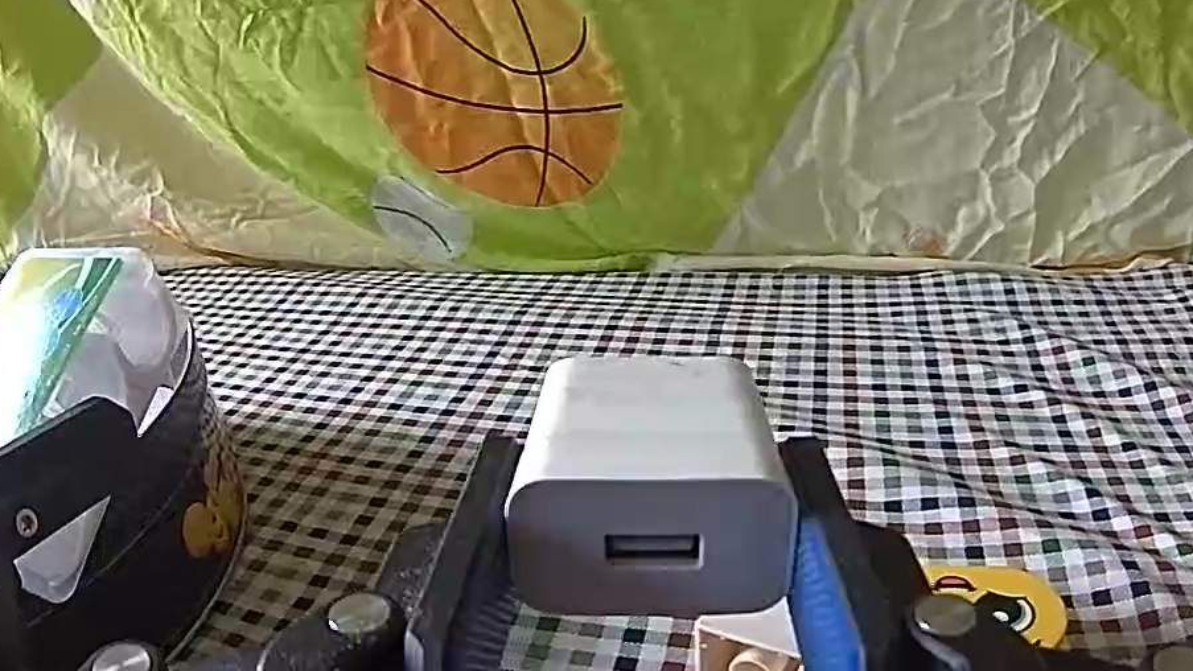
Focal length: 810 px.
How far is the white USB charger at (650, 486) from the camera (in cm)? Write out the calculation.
Actual size ≈ 3.5 cm
Endpoints: (511, 486), (790, 486)
Size in the image = 790 - 511 = 279 px
Depth = focal length · actual size / size in the image = 810 · 3.5 / 279 = 10.2 cm
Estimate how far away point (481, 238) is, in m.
0.517
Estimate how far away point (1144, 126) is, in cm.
43.1
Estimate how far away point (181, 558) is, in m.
0.216
